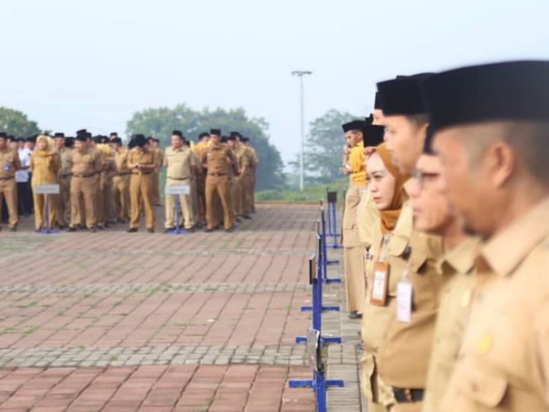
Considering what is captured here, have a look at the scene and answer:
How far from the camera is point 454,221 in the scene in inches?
103

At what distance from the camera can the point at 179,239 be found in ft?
65.9

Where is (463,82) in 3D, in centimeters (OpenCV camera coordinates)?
(35, -23, 203)

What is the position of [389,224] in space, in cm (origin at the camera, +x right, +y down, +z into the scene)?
(48, 8, 460)

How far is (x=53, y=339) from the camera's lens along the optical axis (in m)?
9.54

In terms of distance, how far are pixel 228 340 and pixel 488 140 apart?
25.2 ft

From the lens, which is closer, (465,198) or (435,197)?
(465,198)

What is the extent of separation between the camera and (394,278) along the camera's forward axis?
3980mm

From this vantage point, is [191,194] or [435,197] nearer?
[435,197]

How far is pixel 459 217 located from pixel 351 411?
506 cm

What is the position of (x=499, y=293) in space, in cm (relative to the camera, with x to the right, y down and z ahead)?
(38, 15, 185)

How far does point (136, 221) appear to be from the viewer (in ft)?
71.4

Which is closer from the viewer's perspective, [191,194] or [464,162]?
[464,162]

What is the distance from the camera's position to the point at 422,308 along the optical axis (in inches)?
143

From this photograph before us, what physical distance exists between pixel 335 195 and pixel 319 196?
27736 mm

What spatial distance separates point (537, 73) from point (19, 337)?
8272 mm

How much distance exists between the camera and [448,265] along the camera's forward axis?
9.69ft

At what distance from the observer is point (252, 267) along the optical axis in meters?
15.2

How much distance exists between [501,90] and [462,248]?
2.58ft

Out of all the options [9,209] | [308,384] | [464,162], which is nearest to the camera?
[464,162]

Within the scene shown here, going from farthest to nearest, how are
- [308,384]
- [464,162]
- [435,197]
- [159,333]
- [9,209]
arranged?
[9,209], [159,333], [308,384], [435,197], [464,162]

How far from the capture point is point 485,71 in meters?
2.01

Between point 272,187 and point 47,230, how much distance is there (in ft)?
188
